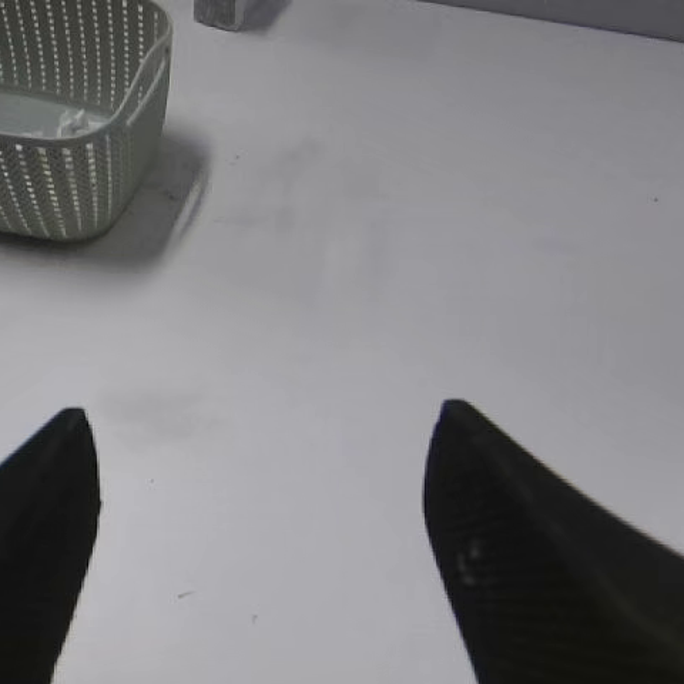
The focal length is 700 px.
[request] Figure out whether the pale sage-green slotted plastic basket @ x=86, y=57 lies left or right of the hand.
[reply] Left
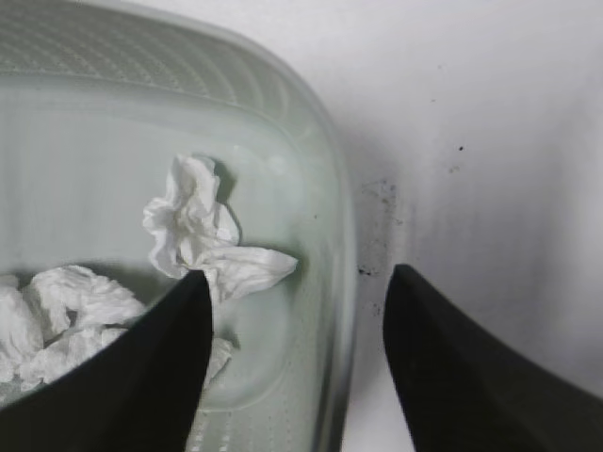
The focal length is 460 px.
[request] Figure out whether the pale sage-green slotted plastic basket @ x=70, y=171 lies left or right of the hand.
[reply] Left
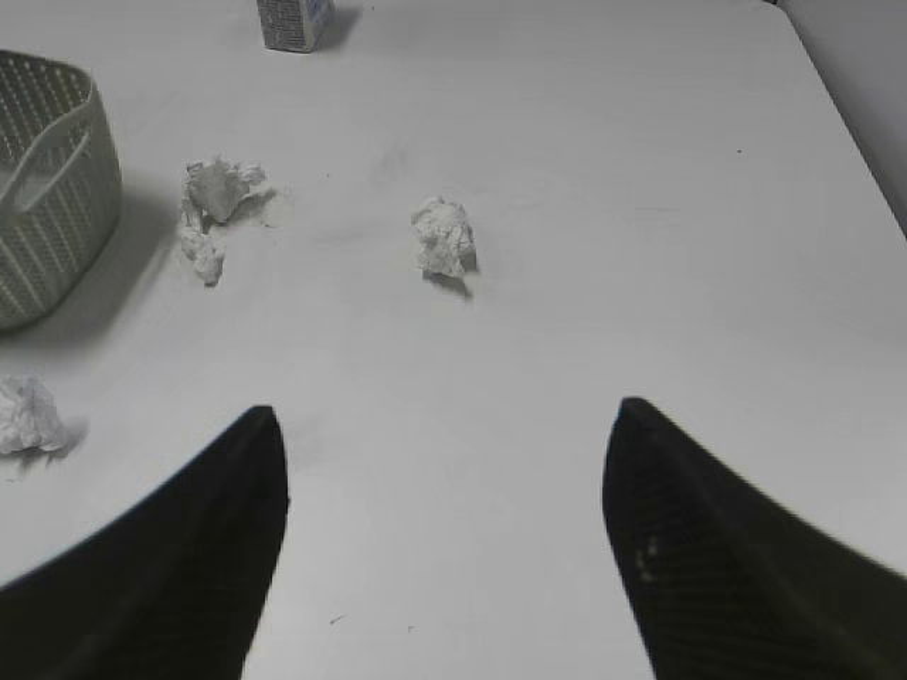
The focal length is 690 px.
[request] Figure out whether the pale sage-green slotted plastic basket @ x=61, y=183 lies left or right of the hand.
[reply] Left
